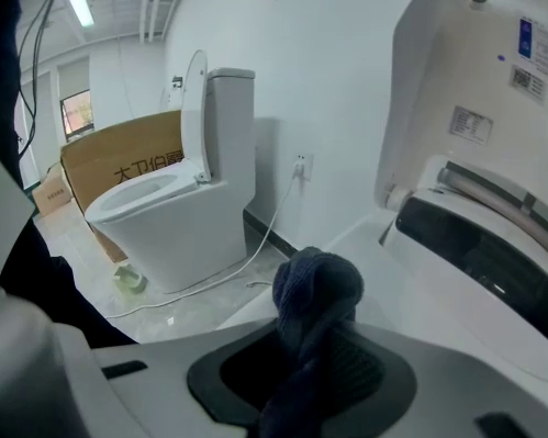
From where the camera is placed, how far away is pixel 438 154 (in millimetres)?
137

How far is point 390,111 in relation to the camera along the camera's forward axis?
0.139 metres

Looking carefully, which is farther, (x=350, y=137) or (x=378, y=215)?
(x=350, y=137)

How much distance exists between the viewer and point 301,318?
8.3 cm

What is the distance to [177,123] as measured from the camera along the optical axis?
2.280ft

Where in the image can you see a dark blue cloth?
[316, 290]

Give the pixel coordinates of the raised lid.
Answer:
[518, 105]

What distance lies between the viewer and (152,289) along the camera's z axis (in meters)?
0.616

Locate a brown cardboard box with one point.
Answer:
(125, 164)

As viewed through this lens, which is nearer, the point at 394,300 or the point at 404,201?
the point at 394,300

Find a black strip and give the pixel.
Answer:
[498, 257]

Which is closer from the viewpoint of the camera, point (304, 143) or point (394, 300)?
point (394, 300)

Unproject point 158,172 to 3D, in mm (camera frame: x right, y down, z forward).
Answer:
(-493, -201, 651)

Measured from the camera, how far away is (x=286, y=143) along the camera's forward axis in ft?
1.809

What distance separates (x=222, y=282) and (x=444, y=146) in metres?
0.761

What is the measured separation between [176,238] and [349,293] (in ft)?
1.851

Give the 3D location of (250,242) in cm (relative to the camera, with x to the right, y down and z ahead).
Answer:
(-12.0, 11.7, 85.0)

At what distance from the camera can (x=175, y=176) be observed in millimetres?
592

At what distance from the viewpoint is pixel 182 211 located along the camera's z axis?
490mm

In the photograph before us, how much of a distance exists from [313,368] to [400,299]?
0.088 m

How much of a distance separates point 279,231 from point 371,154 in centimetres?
51.4
